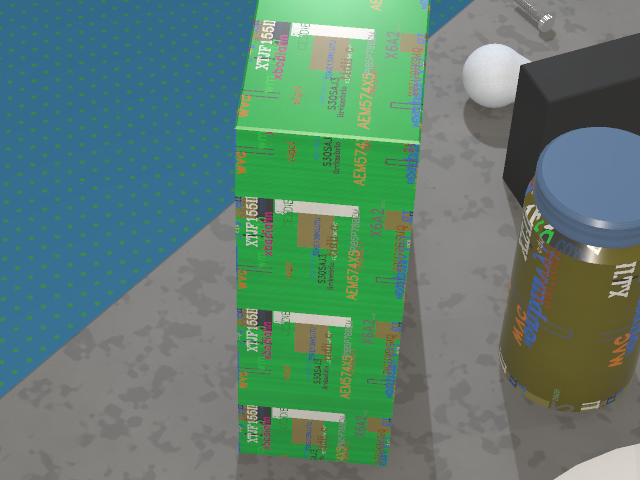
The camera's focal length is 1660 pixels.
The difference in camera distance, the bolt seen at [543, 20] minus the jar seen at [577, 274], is 23.6 centimeters.
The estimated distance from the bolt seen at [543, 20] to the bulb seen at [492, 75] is 7.6 centimeters.
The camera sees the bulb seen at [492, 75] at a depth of 83.6 centimeters.
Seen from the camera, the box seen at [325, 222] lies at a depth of 59.8 centimeters.
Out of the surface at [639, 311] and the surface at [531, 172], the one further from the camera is the surface at [531, 172].
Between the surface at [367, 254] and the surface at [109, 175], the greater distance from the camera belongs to the surface at [109, 175].
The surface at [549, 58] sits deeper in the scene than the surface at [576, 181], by 11.8 centimeters.
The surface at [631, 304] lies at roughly 67.5 centimeters from the camera.
